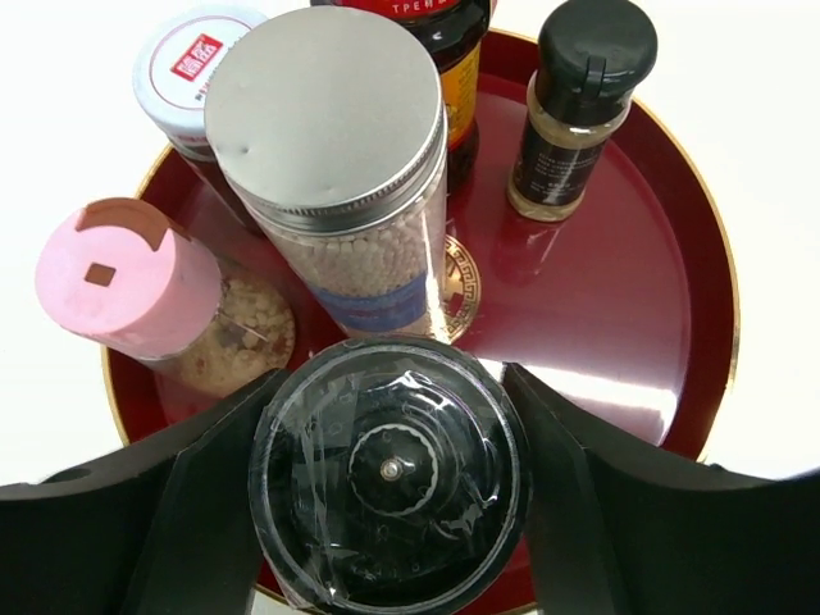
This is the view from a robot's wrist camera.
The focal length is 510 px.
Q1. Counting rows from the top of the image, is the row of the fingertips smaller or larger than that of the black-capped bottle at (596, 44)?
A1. The row number is larger for the fingertips.

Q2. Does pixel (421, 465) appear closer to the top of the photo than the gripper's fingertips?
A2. No.

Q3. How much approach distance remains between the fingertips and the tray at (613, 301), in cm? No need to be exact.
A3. The tray at (613, 301) is 9 cm ahead.

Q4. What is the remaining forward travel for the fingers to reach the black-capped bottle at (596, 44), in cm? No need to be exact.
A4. Looks like 10 cm.

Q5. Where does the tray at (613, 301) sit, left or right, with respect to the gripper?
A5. From what I can see, right.

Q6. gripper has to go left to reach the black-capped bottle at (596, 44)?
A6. No

